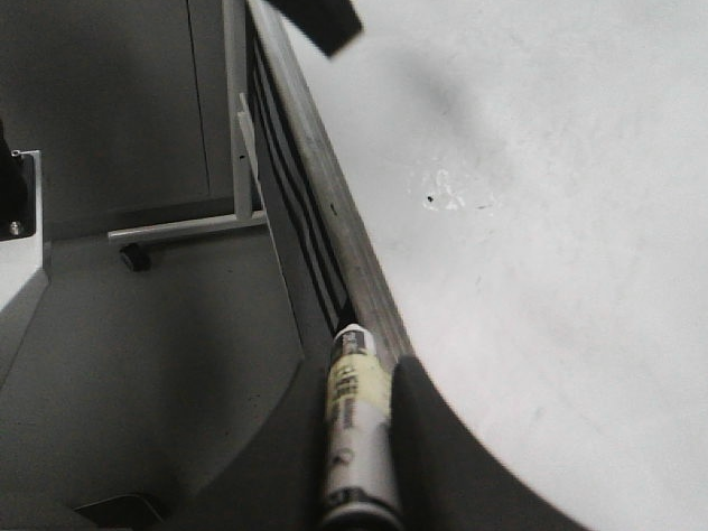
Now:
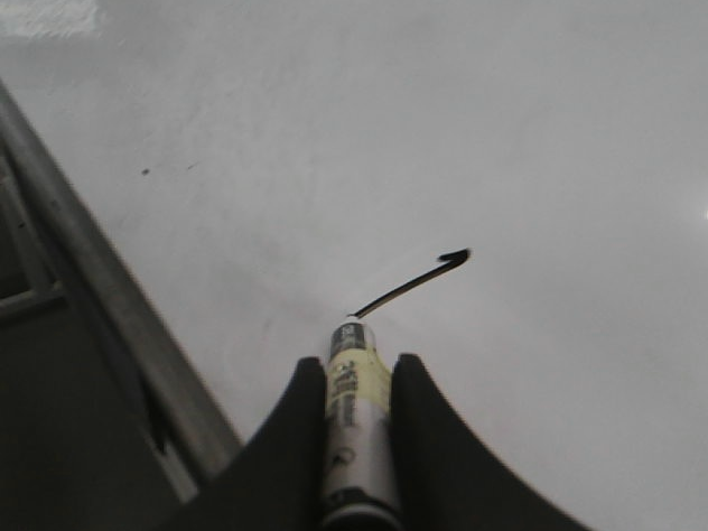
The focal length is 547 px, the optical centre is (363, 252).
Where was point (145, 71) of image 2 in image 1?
[448, 85]
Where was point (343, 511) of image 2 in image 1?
on the gripper
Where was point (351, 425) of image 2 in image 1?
moved
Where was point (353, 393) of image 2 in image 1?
moved
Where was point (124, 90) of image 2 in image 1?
[422, 101]
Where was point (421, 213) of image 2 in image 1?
out of view
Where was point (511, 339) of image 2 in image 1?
out of view
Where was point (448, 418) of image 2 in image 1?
on the gripper
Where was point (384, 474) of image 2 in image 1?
on the gripper
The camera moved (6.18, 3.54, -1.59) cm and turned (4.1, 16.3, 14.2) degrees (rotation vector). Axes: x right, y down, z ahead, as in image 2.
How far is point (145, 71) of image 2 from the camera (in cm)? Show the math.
Match in image 1: (448, 85)
Lens distortion: small
Without the rotation = (448, 85) rotated by (-4.1, -16.3, -14.2) degrees = (254, 130)
Shift in x = 254 - 145 = 109 px
Pixels from centre = 254 - 363 = -109 px
Depth = (focal length × move right - pixels from centre × move ahead) / shift = (547 × 6.18 - (-109) × (-1.59)) / 109 = (3380.46 - 173.31) / 109 = 3207.15 / 109 = 29.4 cm
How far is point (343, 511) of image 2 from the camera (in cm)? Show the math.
Match in image 1: it moves with the camera, so can't triangulate
Depth by eye ≈ 7.7 cm
